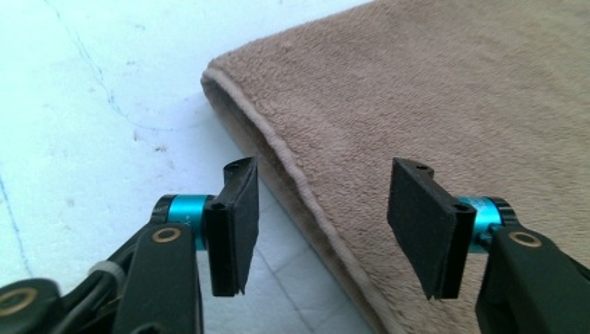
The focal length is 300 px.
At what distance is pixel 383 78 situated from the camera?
169 millimetres

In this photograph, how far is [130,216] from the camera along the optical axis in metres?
0.122

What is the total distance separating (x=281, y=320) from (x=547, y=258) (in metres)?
0.080

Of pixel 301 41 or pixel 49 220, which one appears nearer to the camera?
pixel 49 220

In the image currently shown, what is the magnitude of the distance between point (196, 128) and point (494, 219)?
0.127 m

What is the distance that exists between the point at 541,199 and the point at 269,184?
0.129 metres

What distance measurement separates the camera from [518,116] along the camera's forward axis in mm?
169

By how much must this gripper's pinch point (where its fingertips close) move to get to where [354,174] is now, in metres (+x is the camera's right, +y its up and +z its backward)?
(0.014, 0.004, -0.007)

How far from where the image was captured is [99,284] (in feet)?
0.200

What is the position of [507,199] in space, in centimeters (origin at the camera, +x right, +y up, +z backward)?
(9.1, -1.4, -12.9)

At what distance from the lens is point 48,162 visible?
132 millimetres

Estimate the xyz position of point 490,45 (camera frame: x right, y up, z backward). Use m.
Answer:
(0.131, 0.082, -0.201)

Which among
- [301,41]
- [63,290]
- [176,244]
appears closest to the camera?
[176,244]

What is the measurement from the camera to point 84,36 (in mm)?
179

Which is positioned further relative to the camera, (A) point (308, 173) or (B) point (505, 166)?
(B) point (505, 166)

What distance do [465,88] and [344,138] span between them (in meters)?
0.094

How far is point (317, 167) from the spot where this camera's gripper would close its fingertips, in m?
0.008

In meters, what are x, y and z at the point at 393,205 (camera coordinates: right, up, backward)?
(0.031, -0.012, -0.097)

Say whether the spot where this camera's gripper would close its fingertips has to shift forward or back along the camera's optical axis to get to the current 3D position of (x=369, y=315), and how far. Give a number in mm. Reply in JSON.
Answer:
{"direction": "back", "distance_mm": 20}

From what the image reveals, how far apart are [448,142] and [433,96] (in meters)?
0.034

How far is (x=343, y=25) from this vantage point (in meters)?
0.180

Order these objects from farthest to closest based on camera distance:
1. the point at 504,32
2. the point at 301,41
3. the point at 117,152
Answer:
the point at 504,32
the point at 301,41
the point at 117,152

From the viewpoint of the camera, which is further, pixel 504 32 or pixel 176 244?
pixel 504 32

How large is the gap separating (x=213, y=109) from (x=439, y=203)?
0.120 meters

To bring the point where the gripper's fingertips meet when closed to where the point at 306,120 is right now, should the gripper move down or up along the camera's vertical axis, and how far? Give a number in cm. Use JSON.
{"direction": "up", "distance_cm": 2.8}

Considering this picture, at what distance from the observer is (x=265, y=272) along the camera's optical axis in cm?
11.5

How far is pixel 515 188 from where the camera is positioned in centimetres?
13.7
